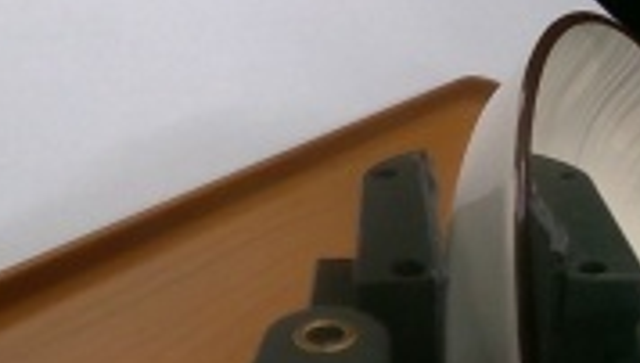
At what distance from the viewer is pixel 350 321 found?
0.257 ft

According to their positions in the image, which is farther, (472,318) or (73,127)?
(73,127)

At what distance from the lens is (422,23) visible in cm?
40.3

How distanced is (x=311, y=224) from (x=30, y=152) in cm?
9.1

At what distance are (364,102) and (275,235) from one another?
0.318ft

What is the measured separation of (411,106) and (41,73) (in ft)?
0.466

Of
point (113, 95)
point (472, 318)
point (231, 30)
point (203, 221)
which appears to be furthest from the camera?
point (231, 30)

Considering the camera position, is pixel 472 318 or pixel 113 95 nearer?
pixel 472 318

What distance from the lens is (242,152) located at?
0.946 ft

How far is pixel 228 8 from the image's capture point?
0.341 metres

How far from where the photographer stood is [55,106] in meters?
0.266

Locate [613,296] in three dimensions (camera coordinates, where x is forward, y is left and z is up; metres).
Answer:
(0.079, -0.031, -0.012)

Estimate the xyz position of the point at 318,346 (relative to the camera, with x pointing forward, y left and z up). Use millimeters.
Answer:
(75, 0, -16)

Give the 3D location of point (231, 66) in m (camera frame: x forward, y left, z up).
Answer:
(0.317, 0.033, 0.045)

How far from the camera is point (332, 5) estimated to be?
37.7cm

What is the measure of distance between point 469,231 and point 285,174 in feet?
0.608

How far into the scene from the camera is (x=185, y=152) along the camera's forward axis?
0.905 feet

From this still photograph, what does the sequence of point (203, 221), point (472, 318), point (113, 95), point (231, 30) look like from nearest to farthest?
point (472, 318), point (203, 221), point (113, 95), point (231, 30)

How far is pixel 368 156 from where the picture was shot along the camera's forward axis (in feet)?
1.022

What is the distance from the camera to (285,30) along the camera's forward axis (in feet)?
1.141

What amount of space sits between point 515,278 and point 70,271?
16.2cm

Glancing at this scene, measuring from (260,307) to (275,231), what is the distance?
3.1cm
